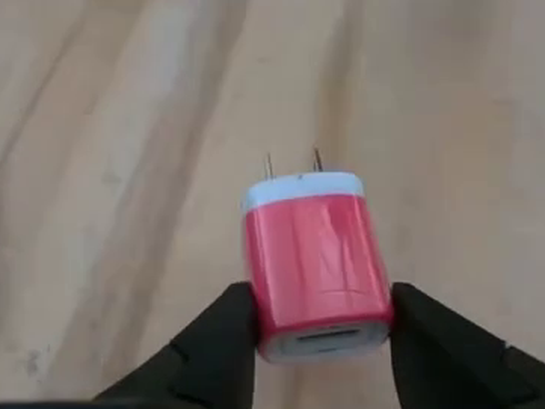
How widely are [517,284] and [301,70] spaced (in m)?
0.11

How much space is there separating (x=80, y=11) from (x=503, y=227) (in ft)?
0.62

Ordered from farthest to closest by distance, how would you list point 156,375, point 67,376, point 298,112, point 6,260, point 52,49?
point 52,49, point 298,112, point 6,260, point 67,376, point 156,375

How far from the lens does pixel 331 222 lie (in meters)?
0.10

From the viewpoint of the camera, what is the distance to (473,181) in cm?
15.6

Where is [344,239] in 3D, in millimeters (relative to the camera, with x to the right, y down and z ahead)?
(14, 7, 97)

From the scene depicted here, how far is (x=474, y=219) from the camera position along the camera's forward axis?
149 mm

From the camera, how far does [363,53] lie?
0.617 ft

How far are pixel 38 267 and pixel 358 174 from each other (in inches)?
4.18

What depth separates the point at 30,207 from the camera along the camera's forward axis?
0.16 meters

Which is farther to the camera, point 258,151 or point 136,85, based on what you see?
point 136,85

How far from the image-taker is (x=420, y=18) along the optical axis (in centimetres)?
19.5

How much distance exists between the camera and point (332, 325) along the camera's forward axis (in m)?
0.09

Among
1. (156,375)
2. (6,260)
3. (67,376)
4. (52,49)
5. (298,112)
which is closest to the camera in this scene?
(156,375)

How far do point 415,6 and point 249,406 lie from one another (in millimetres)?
171

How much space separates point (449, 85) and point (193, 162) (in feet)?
0.31

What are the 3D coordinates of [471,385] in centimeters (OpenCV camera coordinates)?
(2.7, 2.5, 6.6)

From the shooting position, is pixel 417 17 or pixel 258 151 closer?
pixel 258 151

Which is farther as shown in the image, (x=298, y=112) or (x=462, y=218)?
(x=298, y=112)

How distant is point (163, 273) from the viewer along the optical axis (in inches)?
5.83

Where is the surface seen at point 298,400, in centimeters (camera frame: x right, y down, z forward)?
(0.7, 5.2, 12.7)

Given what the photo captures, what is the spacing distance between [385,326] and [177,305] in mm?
70

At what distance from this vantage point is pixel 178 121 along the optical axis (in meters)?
0.18
